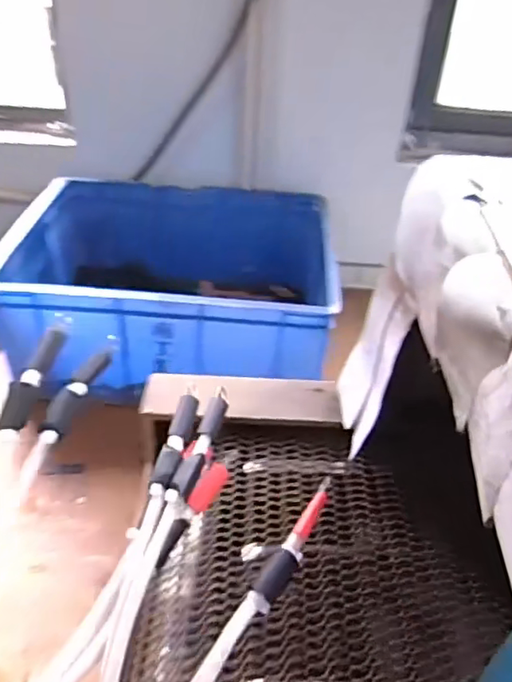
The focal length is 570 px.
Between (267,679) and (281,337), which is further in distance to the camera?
(281,337)

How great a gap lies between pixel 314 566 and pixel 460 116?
94.8cm

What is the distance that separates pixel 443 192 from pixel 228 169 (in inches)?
29.64

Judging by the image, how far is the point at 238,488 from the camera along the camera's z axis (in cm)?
62.3

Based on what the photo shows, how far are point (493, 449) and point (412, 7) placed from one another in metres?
0.972

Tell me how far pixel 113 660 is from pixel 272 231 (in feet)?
3.179

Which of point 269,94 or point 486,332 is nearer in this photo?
point 486,332

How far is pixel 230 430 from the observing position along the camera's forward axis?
2.234 ft

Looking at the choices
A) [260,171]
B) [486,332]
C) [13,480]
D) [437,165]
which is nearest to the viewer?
[486,332]

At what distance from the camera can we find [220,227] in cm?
121.4

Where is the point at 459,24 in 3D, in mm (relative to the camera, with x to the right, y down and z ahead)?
(551, -857, 1508)

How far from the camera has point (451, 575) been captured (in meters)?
0.556

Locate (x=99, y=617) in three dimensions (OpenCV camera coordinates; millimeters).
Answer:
(-89, 158, 336)

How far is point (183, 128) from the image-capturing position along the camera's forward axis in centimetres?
108.0

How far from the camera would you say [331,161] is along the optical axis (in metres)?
1.241

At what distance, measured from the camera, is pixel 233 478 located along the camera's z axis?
0.632m

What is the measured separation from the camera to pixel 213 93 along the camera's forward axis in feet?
3.377

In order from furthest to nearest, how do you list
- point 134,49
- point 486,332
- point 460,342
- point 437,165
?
point 134,49 > point 437,165 > point 460,342 > point 486,332

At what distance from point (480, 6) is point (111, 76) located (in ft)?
3.342

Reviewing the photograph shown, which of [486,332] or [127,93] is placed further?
[127,93]

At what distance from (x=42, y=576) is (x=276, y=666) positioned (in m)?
0.395

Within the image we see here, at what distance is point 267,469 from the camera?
639 millimetres

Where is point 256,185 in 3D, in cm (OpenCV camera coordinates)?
(0.2, -31.9, 116.3)
